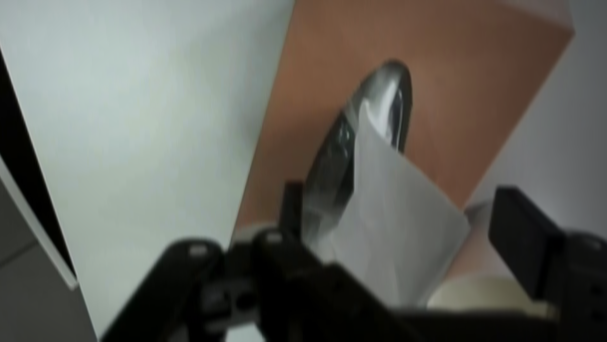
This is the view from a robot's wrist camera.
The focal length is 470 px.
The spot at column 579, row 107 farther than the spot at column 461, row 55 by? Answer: About 0.100 m
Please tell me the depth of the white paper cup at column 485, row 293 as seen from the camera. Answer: About 0.334 m
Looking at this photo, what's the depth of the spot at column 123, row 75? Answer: About 0.457 m
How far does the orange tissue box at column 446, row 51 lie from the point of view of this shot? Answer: About 0.198 m
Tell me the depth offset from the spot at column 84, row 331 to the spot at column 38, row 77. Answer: About -0.775 m
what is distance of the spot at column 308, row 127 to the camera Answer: About 0.245 m
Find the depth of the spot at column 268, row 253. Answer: About 0.115 m
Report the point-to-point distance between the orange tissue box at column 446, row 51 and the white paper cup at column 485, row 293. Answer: About 0.205 m
